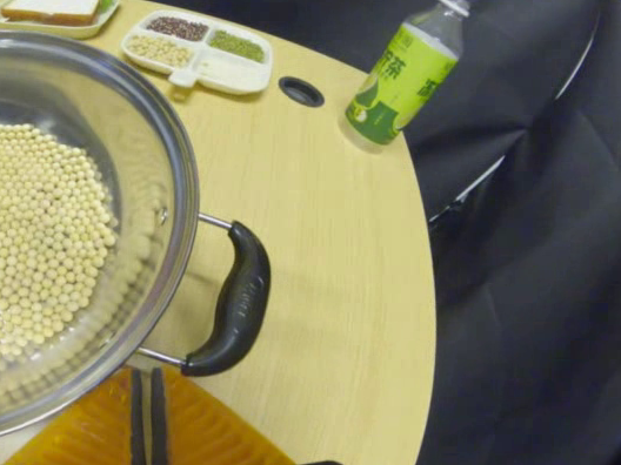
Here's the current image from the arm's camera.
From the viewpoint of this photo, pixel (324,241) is 298 millimeters away.
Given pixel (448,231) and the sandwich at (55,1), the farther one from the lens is pixel (448,231).
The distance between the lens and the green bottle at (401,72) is 326 millimeters.
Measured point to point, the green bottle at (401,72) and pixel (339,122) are 106 millimeters apart.
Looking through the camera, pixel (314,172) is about 341 millimeters away.
